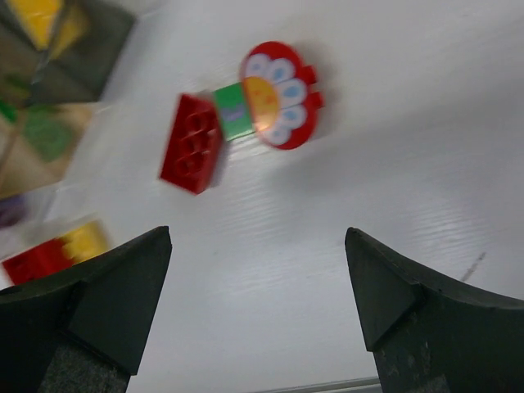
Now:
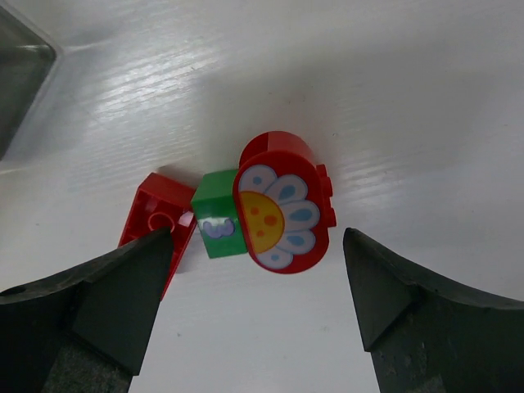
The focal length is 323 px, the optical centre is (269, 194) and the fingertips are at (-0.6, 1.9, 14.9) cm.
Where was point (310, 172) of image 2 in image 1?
[295, 57]
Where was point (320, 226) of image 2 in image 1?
[307, 100]
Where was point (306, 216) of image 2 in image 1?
[295, 92]
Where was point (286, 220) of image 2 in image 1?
[281, 98]
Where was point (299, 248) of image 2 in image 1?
[293, 122]
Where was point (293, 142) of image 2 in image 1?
[285, 42]
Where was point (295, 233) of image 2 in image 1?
[289, 109]
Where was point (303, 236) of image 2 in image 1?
[295, 110]
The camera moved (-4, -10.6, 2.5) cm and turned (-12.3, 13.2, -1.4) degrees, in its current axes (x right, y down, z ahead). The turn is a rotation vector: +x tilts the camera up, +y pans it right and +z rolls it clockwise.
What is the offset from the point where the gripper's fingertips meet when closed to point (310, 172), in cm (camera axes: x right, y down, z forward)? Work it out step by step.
In image 1: (295, 57)
Lens distortion: small
Corrected for the turn = (295, 57) rotated by (12.3, -13.2, 1.4) degrees = (223, -36)
Shift in y = -36 - 172 = -208 px
Pixels from centre = -36 - 194 = -230 px
Depth = (focal length * move down - pixels from centre * move ahead) / shift = (323 * (-10.6) - (-230) * 2.5) / (-208) = (-3423.8 - (-575)) / (-208) = -2848.8 / (-208) = 13.7 cm
Right of the camera = (x - centre x) * depth / focal length = (310 - 269) * 13.7 / 323 = 1.7 cm
Down from the camera = (y - centre y) * depth / focal length = (172 - 194) * 13.7 / 323 = -0.9 cm
From the fingertips = (right, down, depth) - fingertips = (1.7, -0.9, 13.7) - (-0.6, 1.9, 14.9) = (2.3, -2.8, -1.2) cm
Between the fingers? no
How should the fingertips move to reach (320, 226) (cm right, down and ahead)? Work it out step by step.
In image 1: (307, 100)
Lens distortion: small
Corrected for the turn = (307, 100) rotated by (12.3, -13.2, 1.4) degrees = (235, 19)
Shift in y = 19 - 226 = -207 px
Pixels from centre = 19 - 194 = -175 px
Depth = (focal length * move down - pixels from centre * move ahead) / shift = (323 * (-10.6) - (-175) * 2.5) / (-207) = (-3423.8 - (-437.5)) / (-207) = -2986.3 / (-207) = 14.4 cm
Right of the camera = (x - centre x) * depth / focal length = (320 - 269) * 14.4 / 323 = 2.3 cm
Down from the camera = (y - centre y) * depth / focal length = (226 - 194) * 14.4 / 323 = 1.4 cm
From the fingertips = (right, down, depth) - fingertips = (2.3, 1.4, 14.4) - (-0.6, 1.9, 14.9) = (2.9, -0.5, -0.5) cm
Between the fingers? maybe
